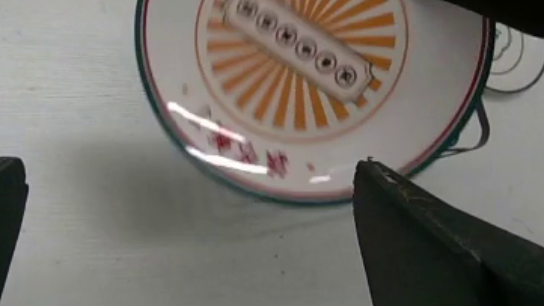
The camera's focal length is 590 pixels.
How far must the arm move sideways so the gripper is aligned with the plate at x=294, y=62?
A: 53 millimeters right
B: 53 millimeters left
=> A
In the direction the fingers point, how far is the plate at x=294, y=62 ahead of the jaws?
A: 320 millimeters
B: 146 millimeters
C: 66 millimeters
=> B
